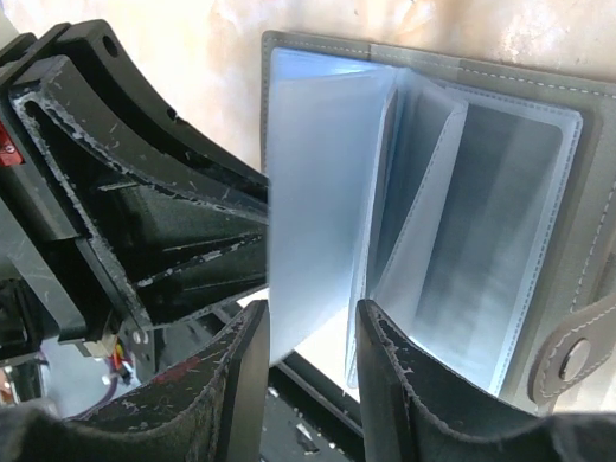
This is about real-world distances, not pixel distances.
Straight-line distance, pixel (518, 416) to pixel (205, 211): 0.133 m.
In this image, the depth of pixel (19, 167) is roughly 0.148 m.
The distance from the camera to pixel (205, 211) comes out to 0.180 m.
Looking at pixel (518, 416) and pixel (83, 95), the one further back is pixel (83, 95).
The estimated depth of pixel (261, 21) from the camera is 0.235 m.
Between pixel (83, 95) and pixel (261, 21), the distance is 0.109 m.
Measured in 3D, the distance from pixel (363, 215) to pixel (19, 167) is 0.107 m.
Seen from the camera, pixel (589, 201) lies at a depth of 0.137 m.
